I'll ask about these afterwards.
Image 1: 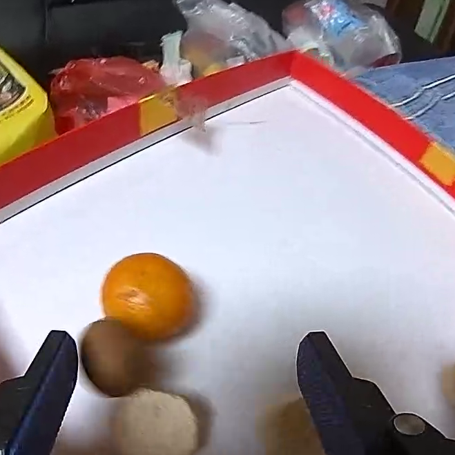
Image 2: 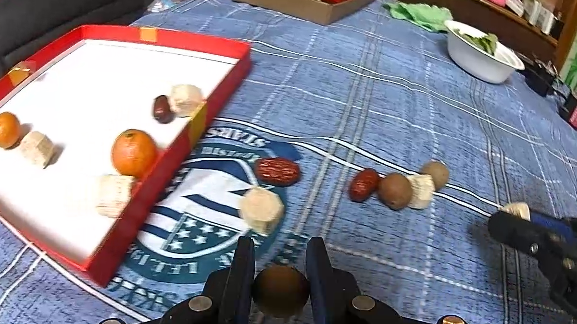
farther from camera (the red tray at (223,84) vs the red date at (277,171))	the red tray
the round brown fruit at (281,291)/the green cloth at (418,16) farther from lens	the green cloth
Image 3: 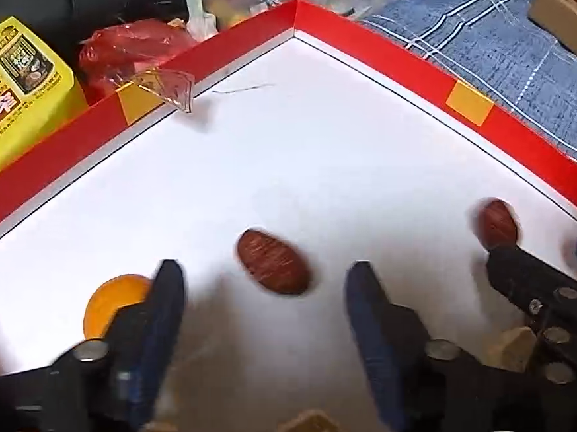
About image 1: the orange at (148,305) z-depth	5.5 inches
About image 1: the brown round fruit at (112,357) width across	1.0 inches
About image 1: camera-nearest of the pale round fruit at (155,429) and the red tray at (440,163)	the pale round fruit
